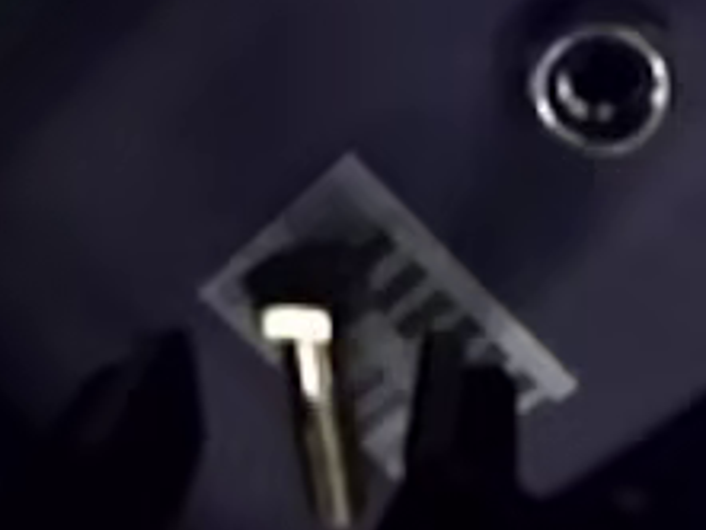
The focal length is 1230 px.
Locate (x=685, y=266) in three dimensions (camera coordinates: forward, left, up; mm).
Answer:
(172, -48, 0)

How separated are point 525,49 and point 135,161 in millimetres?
62

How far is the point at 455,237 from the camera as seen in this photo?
178 millimetres

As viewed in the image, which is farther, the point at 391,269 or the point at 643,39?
the point at 391,269

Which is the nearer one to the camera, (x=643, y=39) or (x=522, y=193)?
(x=643, y=39)

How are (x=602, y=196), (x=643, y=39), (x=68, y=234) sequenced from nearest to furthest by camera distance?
(x=643, y=39)
(x=602, y=196)
(x=68, y=234)

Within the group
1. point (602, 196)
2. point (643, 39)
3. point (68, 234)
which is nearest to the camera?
point (643, 39)

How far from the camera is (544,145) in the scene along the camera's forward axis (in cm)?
16.9

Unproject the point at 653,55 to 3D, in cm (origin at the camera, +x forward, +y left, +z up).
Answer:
(14.9, -3.7, 2.6)

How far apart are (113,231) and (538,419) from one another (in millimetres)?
73

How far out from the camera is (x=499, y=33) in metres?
0.163

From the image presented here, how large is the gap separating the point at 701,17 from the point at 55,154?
0.098 meters

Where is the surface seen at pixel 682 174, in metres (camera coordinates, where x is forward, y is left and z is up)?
(0.166, -0.046, 0.013)

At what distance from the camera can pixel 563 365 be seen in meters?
0.184

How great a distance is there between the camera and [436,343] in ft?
0.583

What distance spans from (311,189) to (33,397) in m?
0.067

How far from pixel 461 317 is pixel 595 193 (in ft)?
0.094

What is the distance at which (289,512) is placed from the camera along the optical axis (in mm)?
210

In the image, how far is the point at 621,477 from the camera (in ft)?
0.618

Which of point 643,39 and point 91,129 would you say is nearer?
point 643,39

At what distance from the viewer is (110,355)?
0.201 m

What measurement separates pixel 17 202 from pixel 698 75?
10.7cm

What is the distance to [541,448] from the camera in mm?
191
